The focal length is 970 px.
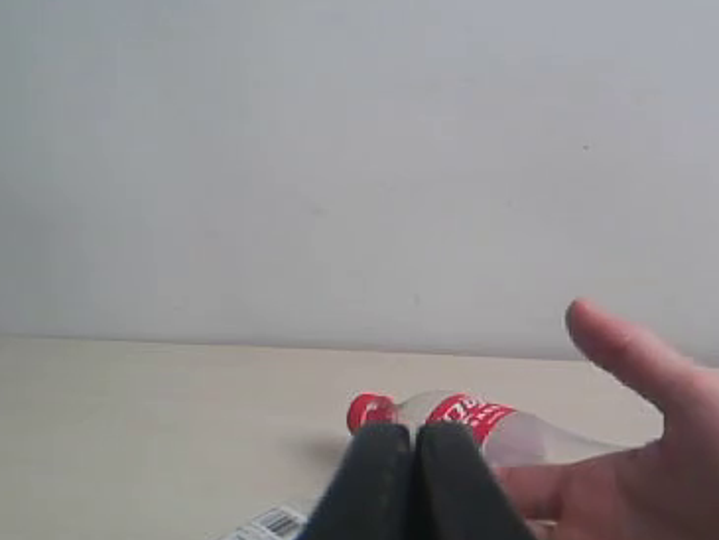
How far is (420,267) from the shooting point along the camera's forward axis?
0.791m

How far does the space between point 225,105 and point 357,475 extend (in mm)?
736

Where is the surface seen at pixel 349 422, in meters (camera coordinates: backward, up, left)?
(-0.645, -0.100, 0.006)

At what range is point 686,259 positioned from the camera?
0.687 metres

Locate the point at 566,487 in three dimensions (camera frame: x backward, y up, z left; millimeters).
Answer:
(-314, -70, -67)

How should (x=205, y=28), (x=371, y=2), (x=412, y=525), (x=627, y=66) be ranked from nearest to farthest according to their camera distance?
1. (x=412, y=525)
2. (x=627, y=66)
3. (x=371, y=2)
4. (x=205, y=28)

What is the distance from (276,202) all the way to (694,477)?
0.593m

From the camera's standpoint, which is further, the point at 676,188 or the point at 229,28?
the point at 229,28

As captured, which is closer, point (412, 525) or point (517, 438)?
point (412, 525)

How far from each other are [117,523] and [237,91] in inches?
13.85

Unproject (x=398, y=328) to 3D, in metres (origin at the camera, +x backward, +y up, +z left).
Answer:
(-0.824, -0.049, -0.034)

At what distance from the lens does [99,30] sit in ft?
2.748

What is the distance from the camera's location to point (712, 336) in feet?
2.303

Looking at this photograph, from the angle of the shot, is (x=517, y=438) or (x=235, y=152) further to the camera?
(x=235, y=152)

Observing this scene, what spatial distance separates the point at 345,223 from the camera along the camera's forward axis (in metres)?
0.807

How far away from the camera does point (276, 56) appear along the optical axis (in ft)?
2.527

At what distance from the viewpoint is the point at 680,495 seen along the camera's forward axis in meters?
0.274

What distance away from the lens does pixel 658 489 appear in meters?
0.282

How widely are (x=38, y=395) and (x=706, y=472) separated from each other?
712 millimetres

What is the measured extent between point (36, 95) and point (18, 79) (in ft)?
0.073

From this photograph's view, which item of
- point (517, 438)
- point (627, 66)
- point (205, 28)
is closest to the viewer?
point (517, 438)

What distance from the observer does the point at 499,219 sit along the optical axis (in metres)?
0.742

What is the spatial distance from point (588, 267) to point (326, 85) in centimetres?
24.8
